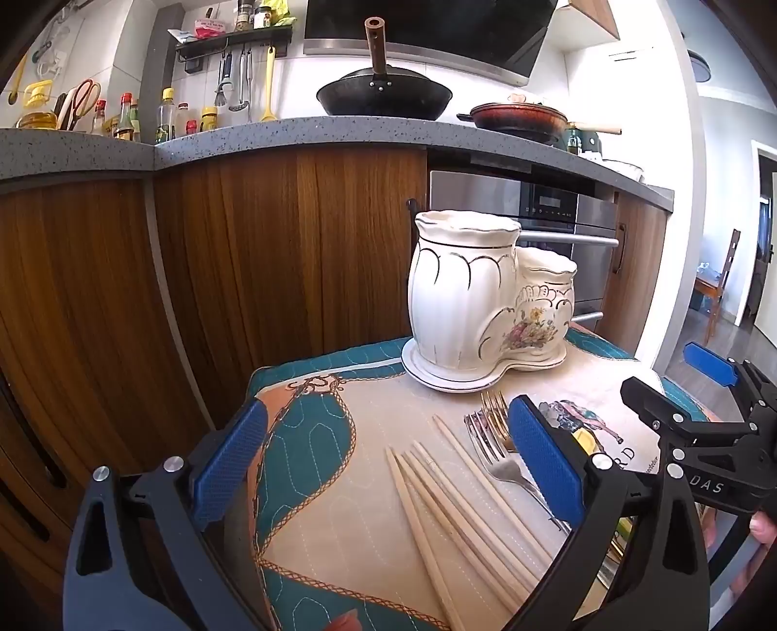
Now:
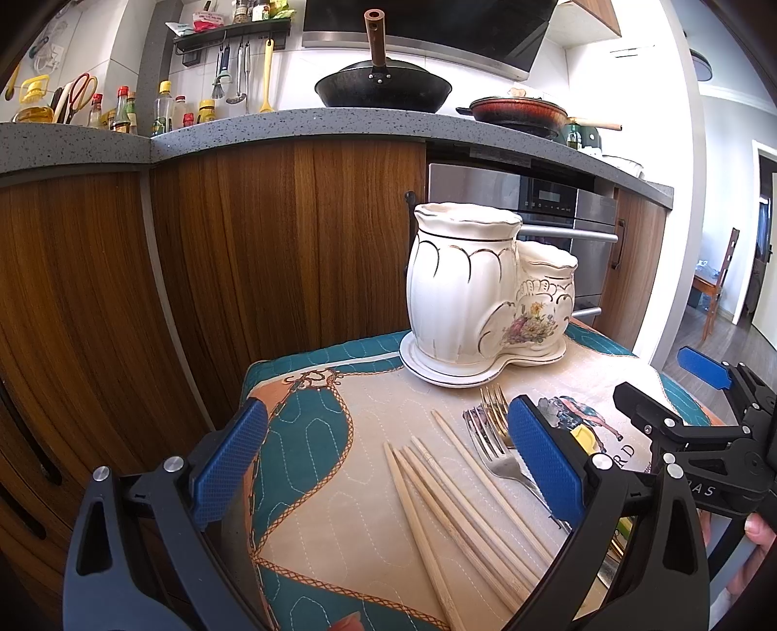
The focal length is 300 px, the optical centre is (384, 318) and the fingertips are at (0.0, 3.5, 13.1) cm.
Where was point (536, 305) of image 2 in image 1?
[536, 310]
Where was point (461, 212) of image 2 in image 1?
[461, 220]
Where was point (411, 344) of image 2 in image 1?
[412, 350]
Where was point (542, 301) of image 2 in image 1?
[541, 307]
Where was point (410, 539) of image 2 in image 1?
[411, 541]
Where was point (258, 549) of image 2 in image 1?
[261, 551]
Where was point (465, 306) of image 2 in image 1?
[465, 312]
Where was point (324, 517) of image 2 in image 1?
[326, 520]
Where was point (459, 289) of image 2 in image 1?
[459, 296]
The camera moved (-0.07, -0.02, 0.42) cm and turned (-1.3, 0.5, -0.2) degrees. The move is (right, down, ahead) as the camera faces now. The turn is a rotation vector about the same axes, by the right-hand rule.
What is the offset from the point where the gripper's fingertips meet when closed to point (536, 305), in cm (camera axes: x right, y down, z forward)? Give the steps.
Match in image 1: (536, 310)
Lens distortion: small
Without the rotation = (536, 310) rotated by (1.3, -0.5, 0.2) degrees = (533, 304)
Shift in x = 533 - 536 = -3 px, too small to triangulate
Estimated depth: about 23.4 cm
Right of the camera: about 13.1 cm
Down from the camera: about -1.2 cm
From the fingertips = (right, down, depth) - fingertips = (13.1, -1.2, 23.4) - (0.0, 3.5, 13.1) = (13.1, -4.7, 10.3) cm
Would the fingertips close on that exact spot? no
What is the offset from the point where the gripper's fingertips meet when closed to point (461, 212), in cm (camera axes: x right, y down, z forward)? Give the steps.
Match in image 1: (461, 220)
Lens distortion: small
Without the rotation = (461, 220) rotated by (1.3, -0.5, 0.2) degrees = (459, 213)
Shift in x = 459 - 461 = -2 px, too small to triangulate
Estimated depth: about 24.2 cm
Right of the camera: about 6.7 cm
Down from the camera: about -9.2 cm
From the fingertips = (right, down, depth) - fingertips = (6.7, -9.2, 24.2) - (0.0, 3.5, 13.1) = (6.7, -12.7, 11.1) cm
Would the fingertips close on that exact spot? no
